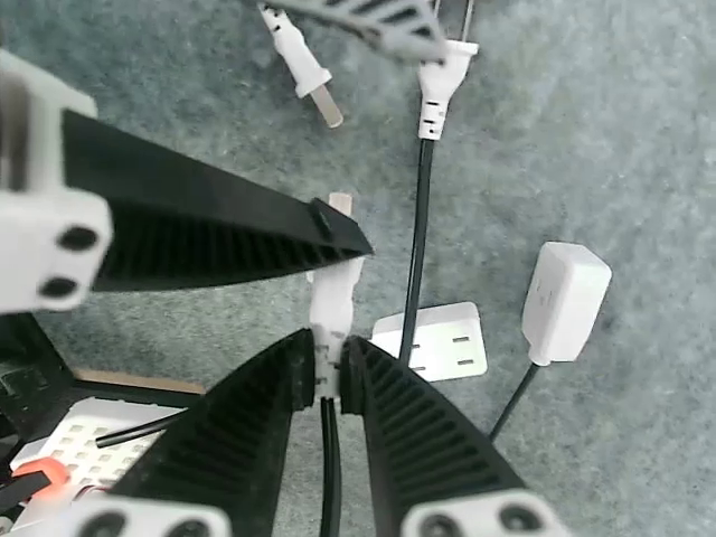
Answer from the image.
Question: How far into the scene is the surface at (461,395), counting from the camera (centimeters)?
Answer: The depth is 26.1 cm.

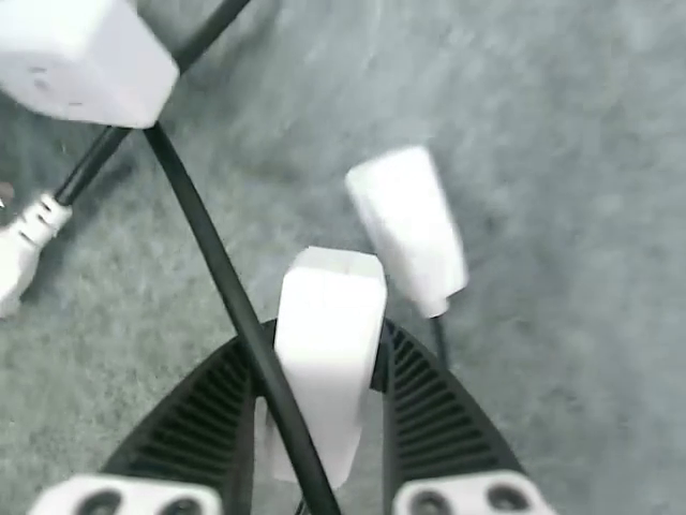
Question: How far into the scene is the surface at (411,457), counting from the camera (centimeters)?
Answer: The depth is 8.4 cm.

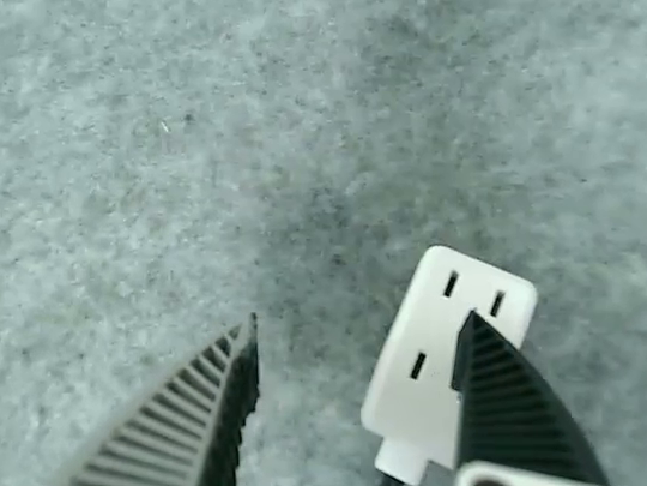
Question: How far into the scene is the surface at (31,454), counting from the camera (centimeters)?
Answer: The depth is 16.4 cm.

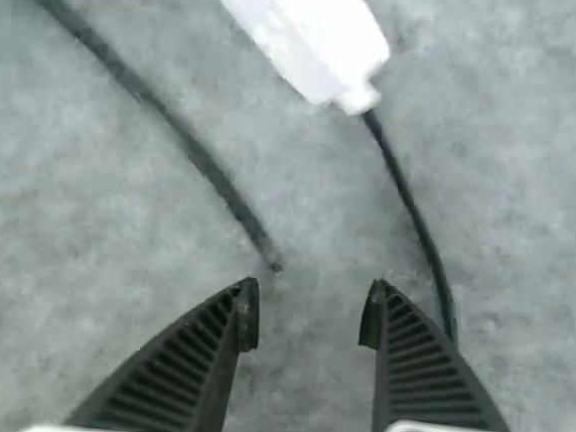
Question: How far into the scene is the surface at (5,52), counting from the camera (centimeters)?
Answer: The depth is 12.7 cm.

